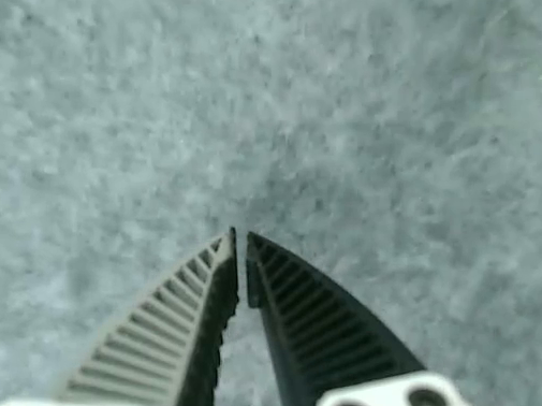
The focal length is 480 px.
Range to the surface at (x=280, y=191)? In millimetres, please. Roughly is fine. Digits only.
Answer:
121
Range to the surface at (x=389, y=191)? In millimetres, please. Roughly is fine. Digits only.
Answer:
123
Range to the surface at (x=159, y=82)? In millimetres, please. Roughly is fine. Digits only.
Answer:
114
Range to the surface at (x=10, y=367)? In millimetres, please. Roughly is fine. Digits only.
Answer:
130
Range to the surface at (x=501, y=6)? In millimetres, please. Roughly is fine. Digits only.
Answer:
114
